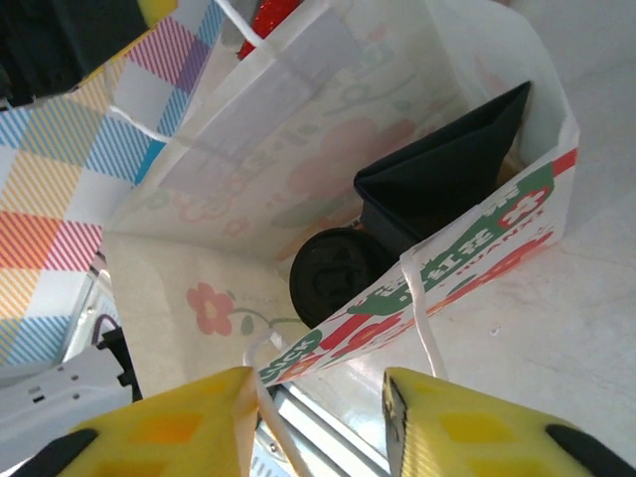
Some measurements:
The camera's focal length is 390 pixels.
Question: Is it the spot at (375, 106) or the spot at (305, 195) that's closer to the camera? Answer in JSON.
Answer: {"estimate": "spot at (375, 106)"}

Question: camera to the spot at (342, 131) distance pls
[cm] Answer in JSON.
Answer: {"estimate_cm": 26.1}

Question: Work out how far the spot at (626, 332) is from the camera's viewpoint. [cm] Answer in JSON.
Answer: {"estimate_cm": 31.0}

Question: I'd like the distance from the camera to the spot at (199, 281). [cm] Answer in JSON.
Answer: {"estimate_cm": 26.7}

